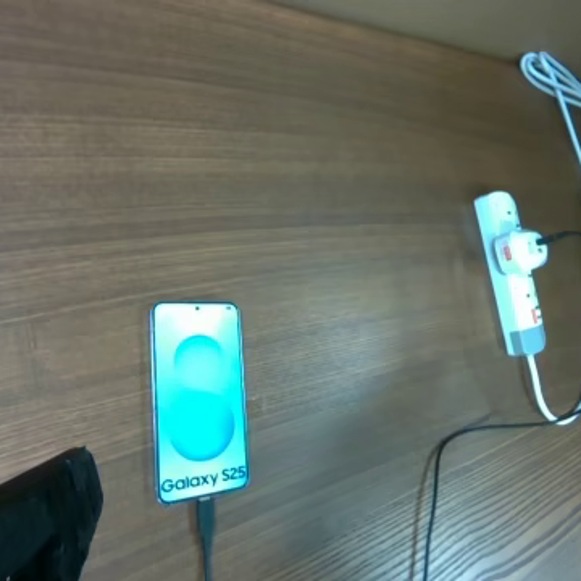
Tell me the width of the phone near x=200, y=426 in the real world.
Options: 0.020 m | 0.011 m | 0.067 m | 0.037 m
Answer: 0.067 m
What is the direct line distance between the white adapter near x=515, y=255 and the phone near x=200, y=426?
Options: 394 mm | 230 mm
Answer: 394 mm
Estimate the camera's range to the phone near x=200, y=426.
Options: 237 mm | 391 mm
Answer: 391 mm
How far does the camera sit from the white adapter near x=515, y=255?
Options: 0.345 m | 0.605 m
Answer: 0.605 m
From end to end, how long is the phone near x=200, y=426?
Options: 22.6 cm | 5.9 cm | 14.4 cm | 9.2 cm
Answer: 14.4 cm
